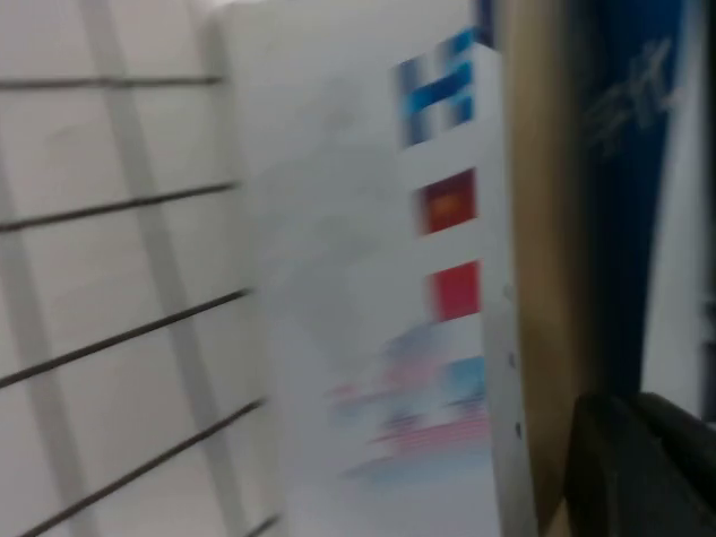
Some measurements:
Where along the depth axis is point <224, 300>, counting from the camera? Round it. Depth: 28 centimetres.
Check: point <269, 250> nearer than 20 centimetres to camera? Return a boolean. False
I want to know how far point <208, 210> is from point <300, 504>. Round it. It comes to 13 centimetres.
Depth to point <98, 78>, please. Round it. Roughly 26 centimetres.
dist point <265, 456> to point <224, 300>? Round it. ~7 centimetres
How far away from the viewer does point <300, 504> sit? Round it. 29 centimetres.
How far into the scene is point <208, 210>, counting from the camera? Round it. 28 centimetres or so.
